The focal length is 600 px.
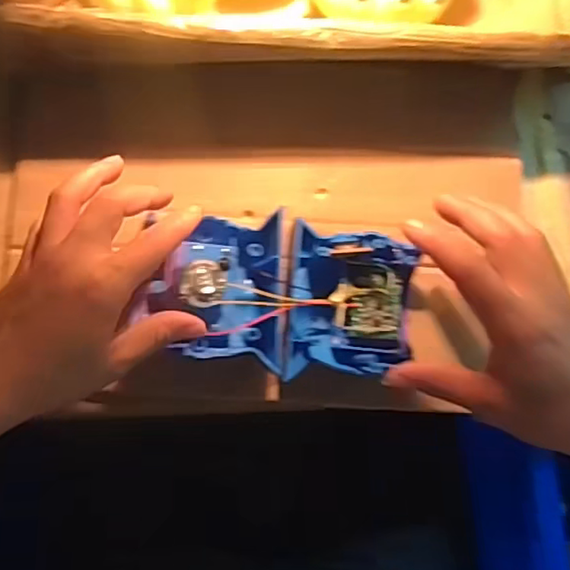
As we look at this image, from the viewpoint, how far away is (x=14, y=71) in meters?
0.349

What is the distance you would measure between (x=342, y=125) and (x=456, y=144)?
0.076 metres

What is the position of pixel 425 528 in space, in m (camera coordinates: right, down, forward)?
(0.113, 0.206, 0.520)

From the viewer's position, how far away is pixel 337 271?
36.4 cm

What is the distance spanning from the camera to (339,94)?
1.287ft

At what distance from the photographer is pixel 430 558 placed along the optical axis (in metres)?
0.510

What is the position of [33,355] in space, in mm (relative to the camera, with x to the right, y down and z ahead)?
(-114, 32, 255)

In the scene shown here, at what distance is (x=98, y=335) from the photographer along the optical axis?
26.7 centimetres

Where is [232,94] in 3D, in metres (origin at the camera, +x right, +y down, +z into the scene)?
(-0.037, -0.121, 0.382)

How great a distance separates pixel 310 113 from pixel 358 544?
0.371 m

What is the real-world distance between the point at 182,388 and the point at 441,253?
180mm

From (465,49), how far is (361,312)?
0.159 m

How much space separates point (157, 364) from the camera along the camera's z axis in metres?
0.371

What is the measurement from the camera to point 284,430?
56.8 centimetres

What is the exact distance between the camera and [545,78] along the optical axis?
435 mm

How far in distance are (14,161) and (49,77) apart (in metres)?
0.058

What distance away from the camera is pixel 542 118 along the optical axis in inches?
17.15

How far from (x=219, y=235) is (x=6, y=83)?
0.533 feet
